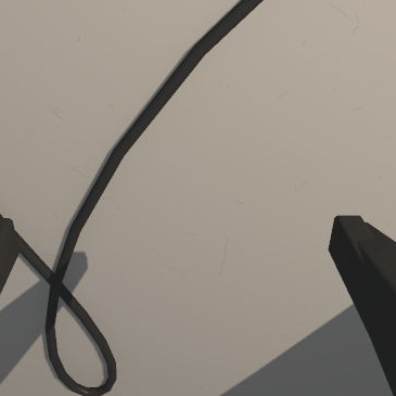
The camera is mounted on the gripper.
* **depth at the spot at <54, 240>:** 23.7 centimetres
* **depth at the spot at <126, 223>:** 23.3 centimetres
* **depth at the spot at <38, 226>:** 23.1 centimetres
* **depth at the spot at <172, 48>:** 18.0 centimetres
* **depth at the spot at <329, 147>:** 21.2 centimetres
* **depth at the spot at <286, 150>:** 21.1 centimetres
